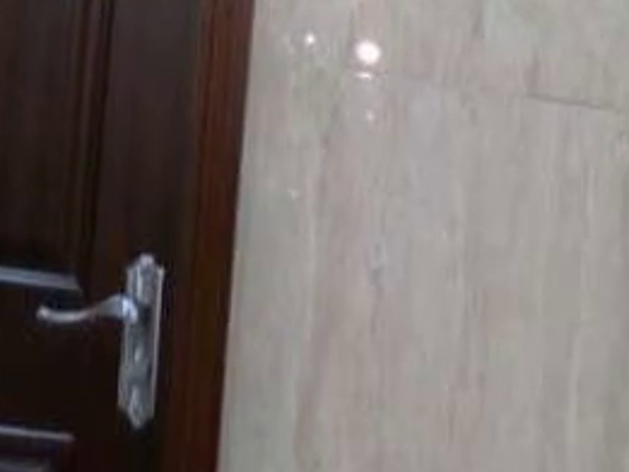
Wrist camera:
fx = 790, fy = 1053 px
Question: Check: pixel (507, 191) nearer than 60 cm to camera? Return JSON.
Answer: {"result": false}

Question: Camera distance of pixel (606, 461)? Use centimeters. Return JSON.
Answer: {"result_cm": 82.7}

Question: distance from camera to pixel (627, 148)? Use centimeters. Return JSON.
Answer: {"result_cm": 84.4}

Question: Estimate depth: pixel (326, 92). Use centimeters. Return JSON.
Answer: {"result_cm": 86.5}

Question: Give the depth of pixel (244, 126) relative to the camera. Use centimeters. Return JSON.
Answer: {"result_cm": 86.6}

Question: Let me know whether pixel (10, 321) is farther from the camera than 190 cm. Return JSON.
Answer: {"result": false}

